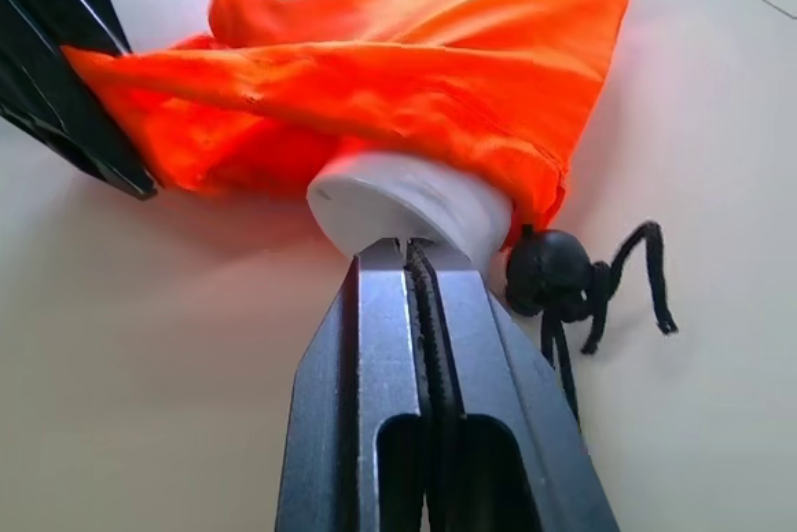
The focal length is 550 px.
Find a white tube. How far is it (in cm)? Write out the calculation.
Pixel: (367, 197)
Endpoints: (309, 194), (508, 224)
Apparent size = √((508 - 309)² + (224 - 194)²) = 201 px
True size ≈ 4.1 cm
Depth = focal length · true size / apparent size = 550 · 4.1 / 201 = 11.2 cm
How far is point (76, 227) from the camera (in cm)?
13.2
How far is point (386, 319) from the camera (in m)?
0.069
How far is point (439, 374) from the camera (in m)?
0.063
